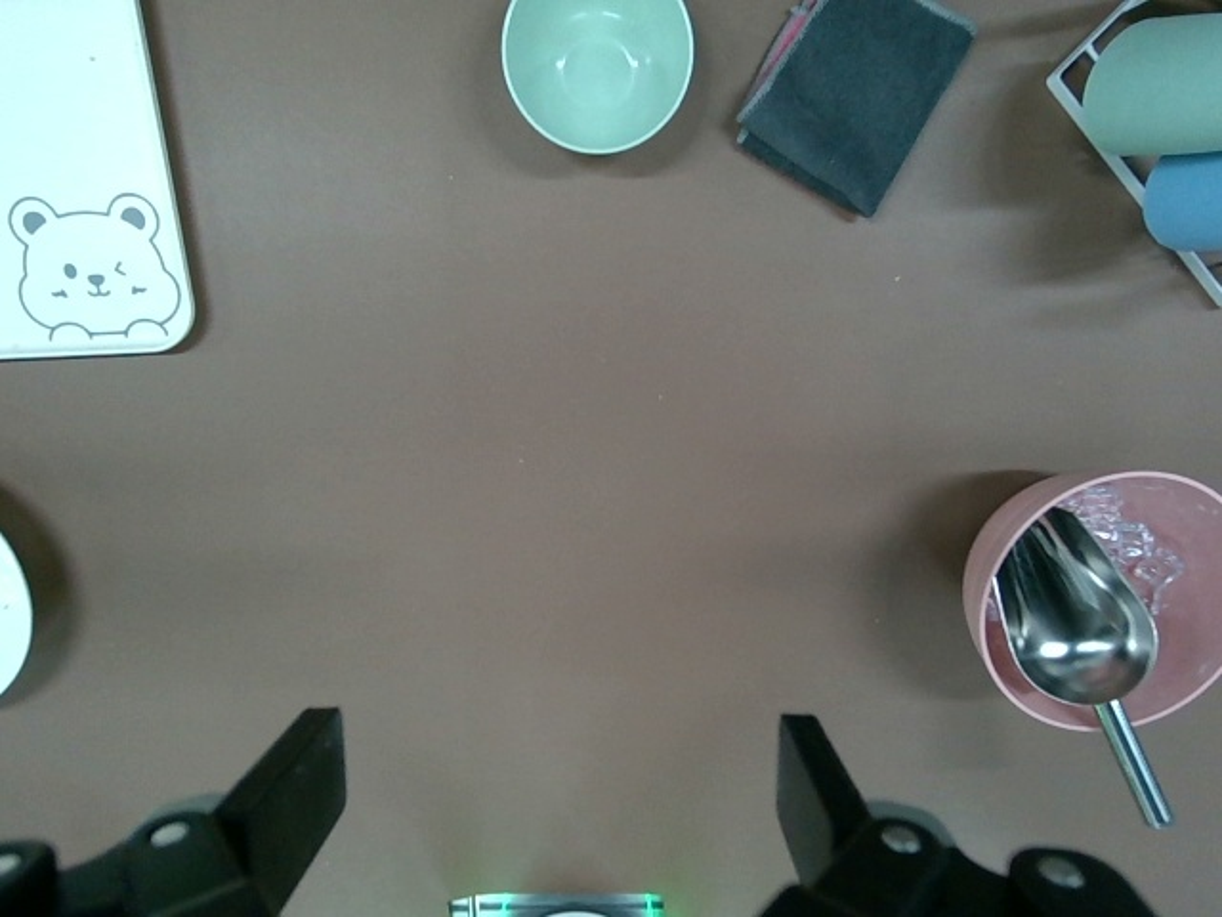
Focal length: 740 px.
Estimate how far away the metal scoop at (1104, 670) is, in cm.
50.0
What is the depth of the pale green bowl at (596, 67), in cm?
48.0
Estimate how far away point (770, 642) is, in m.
0.612
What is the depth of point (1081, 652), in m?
0.532
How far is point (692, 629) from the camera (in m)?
0.608
